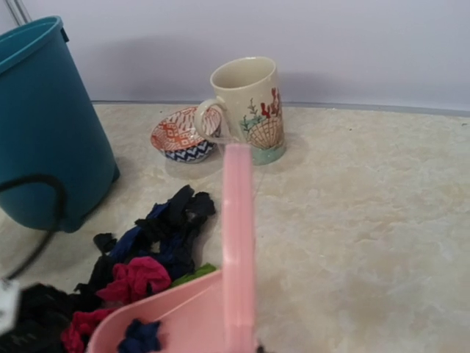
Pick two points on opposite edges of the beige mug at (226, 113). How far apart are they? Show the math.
Physical size ≈ 12.2 cm
Endpoints: (194, 117), (281, 108)
Apparent size = √((281 - 194)² + (117 - 108)²) = 87 px
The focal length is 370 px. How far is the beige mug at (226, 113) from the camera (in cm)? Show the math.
Distance = focal length · physical size / apparent size = 370 · 12.2 / 87 = 51.9 cm
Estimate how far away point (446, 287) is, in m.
0.346
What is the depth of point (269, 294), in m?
0.398
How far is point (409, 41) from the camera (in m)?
0.524
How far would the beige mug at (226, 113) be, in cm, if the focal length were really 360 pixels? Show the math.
Distance = focal length · physical size / apparent size = 360 · 12.2 / 87 = 50.5 cm
